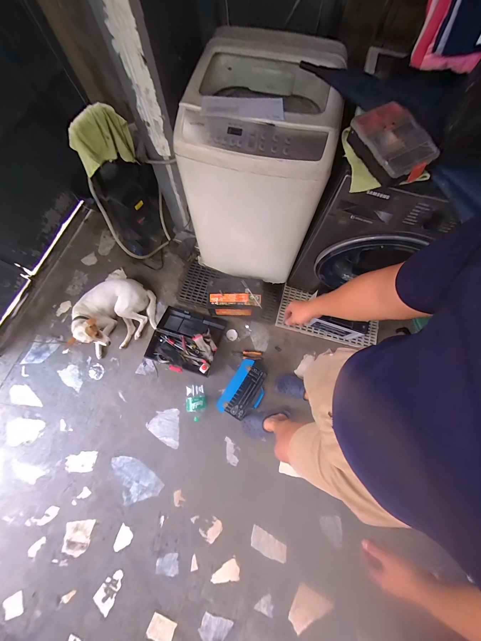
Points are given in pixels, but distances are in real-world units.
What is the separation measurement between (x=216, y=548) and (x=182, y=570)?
178 millimetres

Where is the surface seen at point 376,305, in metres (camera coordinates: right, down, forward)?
(0.260, -0.030, 0.450)

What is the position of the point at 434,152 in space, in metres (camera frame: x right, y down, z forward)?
(0.502, -0.436, 0.612)

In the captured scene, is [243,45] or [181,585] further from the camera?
[181,585]

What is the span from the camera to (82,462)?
1244 millimetres

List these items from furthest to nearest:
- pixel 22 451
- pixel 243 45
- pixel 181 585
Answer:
pixel 22 451 > pixel 181 585 > pixel 243 45

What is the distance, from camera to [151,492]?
1209 millimetres

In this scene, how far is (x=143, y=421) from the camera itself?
130.4cm

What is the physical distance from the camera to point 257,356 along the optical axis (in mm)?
1349

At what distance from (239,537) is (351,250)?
144.4cm

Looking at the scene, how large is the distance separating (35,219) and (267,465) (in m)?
1.92

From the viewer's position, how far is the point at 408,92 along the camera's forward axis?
640mm

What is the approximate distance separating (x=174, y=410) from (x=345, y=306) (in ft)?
3.67

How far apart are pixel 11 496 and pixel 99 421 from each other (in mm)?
524

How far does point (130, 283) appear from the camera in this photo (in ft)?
4.58

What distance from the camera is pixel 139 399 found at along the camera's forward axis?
1335 millimetres

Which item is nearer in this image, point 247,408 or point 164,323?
point 247,408

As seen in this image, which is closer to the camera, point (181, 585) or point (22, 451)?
point (181, 585)

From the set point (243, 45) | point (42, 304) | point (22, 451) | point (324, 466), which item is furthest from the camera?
point (42, 304)

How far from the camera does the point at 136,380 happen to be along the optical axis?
1.36m

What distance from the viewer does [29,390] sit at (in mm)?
1333

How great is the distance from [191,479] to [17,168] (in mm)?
1923

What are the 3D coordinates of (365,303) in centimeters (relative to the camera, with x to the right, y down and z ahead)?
(24.8, -3.4, 46.9)
